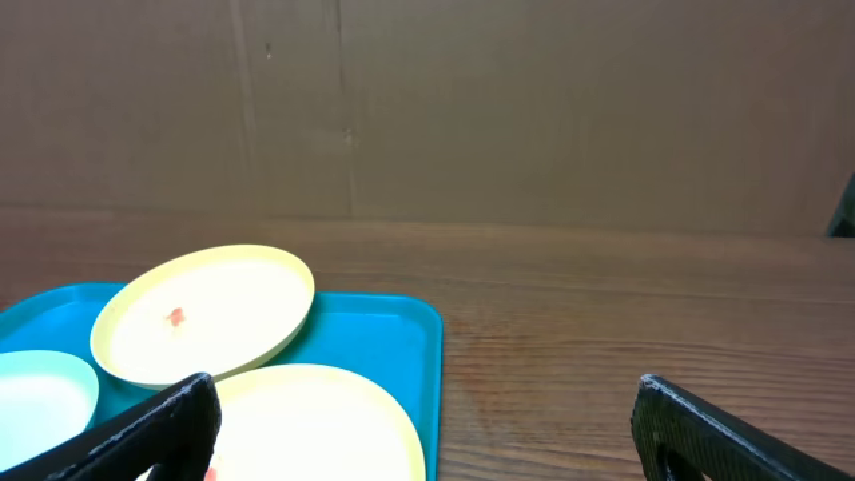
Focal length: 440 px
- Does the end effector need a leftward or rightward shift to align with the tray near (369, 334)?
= left
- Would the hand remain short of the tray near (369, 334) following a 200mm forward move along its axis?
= Yes
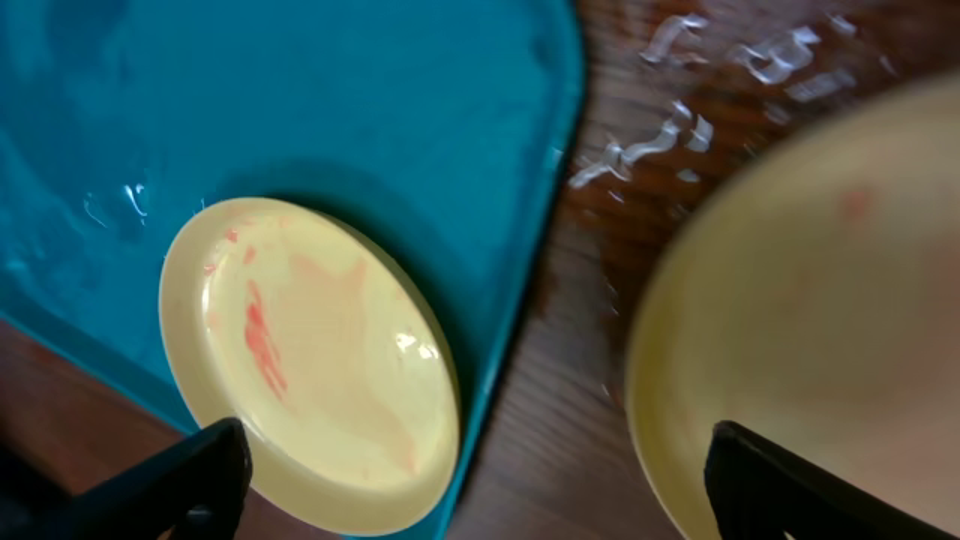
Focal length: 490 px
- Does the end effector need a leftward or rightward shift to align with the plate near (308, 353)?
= left
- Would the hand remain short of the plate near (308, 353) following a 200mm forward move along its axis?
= No
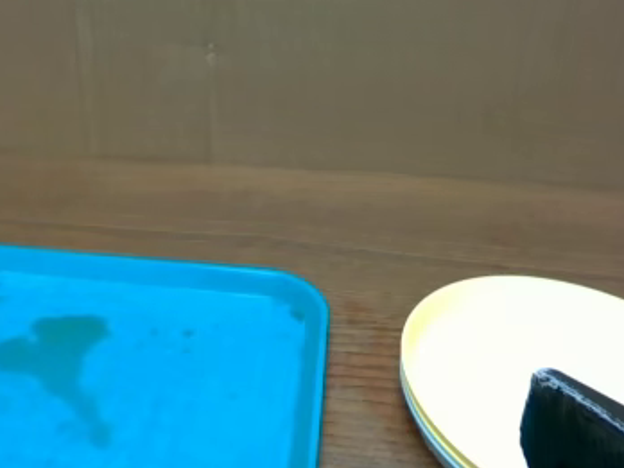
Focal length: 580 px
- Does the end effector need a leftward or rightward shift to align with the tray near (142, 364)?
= left
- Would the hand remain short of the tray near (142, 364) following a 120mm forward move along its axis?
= Yes
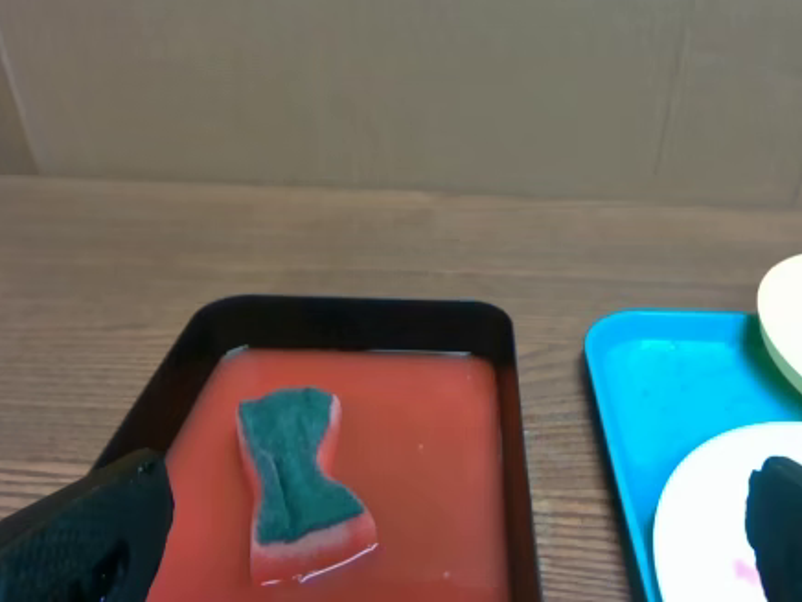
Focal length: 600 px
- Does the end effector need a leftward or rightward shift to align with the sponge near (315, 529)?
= left
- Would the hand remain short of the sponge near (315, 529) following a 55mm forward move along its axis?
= Yes
